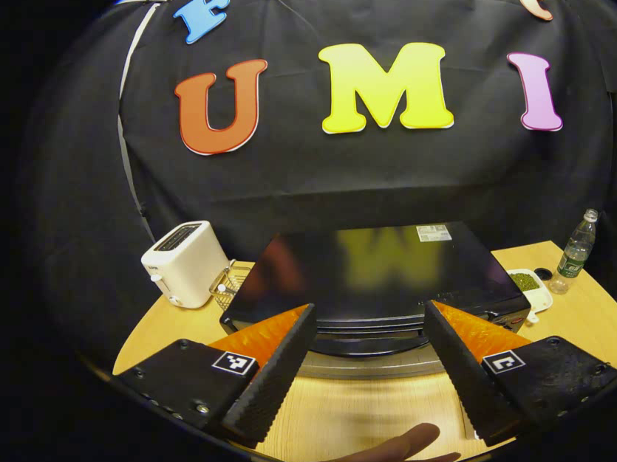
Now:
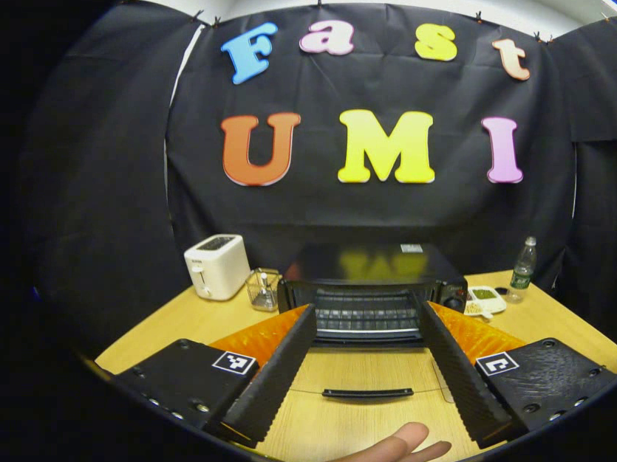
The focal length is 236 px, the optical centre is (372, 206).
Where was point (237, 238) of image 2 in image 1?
[203, 226]
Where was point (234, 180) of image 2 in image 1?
[196, 151]
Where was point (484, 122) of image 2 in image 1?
[510, 57]
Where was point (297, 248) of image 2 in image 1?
[280, 227]
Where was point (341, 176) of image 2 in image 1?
[326, 127]
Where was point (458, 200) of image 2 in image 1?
[486, 151]
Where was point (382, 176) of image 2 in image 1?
[383, 122]
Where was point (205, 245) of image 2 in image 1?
[166, 242]
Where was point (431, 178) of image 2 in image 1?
[449, 122]
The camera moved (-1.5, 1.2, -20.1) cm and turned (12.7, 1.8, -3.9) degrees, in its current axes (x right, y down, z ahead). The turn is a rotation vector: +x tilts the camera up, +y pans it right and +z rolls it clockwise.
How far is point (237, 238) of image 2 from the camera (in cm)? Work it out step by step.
Match in image 1: (203, 226)
Lens distortion: too large to triangulate
Depth: about 61.0 cm
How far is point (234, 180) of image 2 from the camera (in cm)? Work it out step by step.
Match in image 1: (196, 151)
Lens distortion: too large to triangulate
Depth: about 73.2 cm
